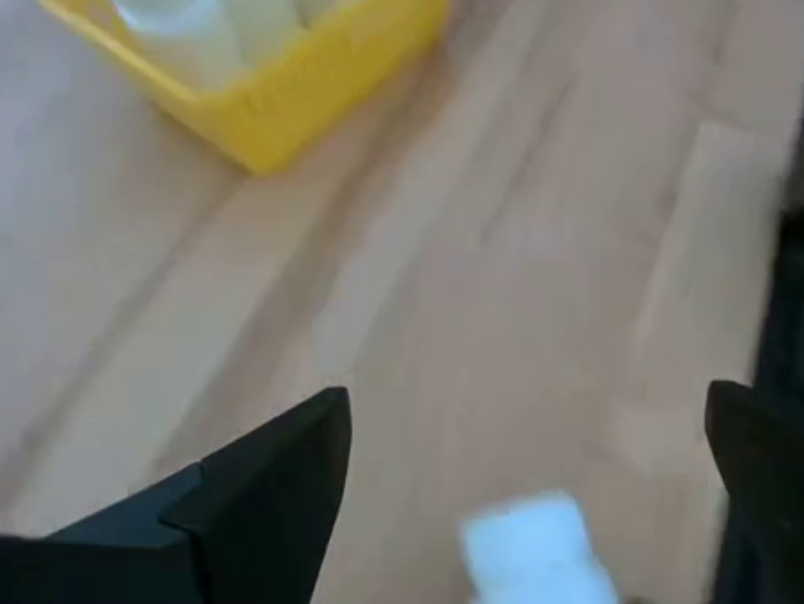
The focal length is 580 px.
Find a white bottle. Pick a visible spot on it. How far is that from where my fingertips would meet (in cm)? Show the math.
Where the fingertips would meet: pixel (525, 401), depth ~ 11.0 cm
White bottle: pixel (170, 9), depth ~ 22.4 cm
Forward = object depth - fingertip depth = 22.4 - 11.0 = 11.4 cm
Right of the fingertips ~ -12.9 cm
Down from the fingertips ~ -13.4 cm
Distance = sqrt(forward**2 + right**2 + down**2) = sqrt(11.4**2 + (-12.9)**2 + (-13.4)**2) = 21.8 cm
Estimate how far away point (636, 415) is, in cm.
20.5
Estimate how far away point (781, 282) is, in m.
0.230
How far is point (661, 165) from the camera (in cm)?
26.0
